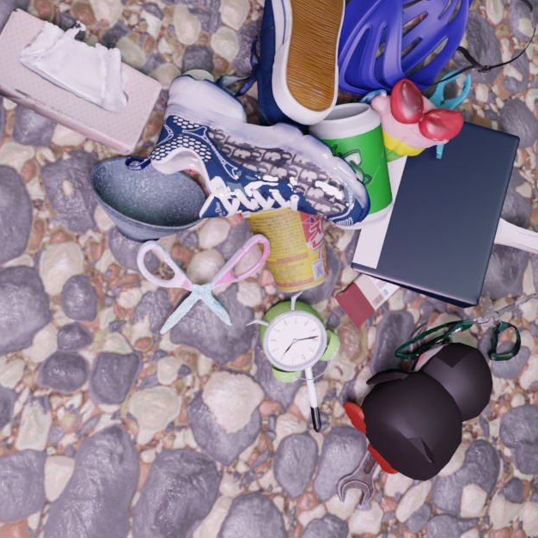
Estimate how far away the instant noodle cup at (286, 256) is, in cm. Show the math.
Endpoints: (286, 209), (286, 294)
Real span ≈ 10.4 cm
Span in pixels = 294 − 209 = 85 px
Focal length ≈ 790 px
Distance = focal length × real span / span in pixels = 790 × 10.4 / 85 = 96.7 cm
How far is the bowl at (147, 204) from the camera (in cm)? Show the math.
Endpoints: (91, 189), (201, 218)
Real span ≈ 12.9 cm
Span in pixels = √((201 − 91)² + (218 − 189)²) = 114 px
Distance = focal length × real span / span in pixels = 790 × 12.9 / 114 = 89.4 cm
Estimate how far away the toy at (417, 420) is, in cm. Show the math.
Endpoints: (371, 457), (478, 349)
Real span ≈ 19.4 cm
Span in pixels = √((478 − 371)² + (457 − 349)²) = 152 px
Distance = focal length × real span / span in pixels = 790 × 19.4 / 152 = 100.8 cm
